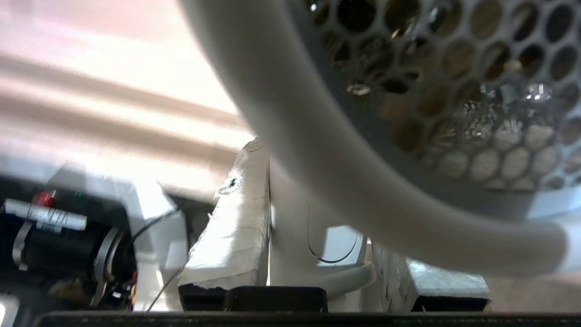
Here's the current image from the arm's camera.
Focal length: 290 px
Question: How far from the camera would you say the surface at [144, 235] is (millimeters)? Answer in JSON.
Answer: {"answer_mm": 488}

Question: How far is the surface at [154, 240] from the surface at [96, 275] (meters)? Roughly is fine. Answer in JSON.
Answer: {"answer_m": 0.16}

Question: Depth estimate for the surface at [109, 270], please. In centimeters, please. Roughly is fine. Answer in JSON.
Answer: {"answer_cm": 55}

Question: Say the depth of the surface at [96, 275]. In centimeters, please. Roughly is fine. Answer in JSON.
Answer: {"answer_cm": 54}

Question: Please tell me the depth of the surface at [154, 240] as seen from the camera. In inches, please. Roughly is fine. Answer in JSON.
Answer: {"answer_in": 19}

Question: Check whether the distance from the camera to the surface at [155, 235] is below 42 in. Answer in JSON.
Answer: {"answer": true}

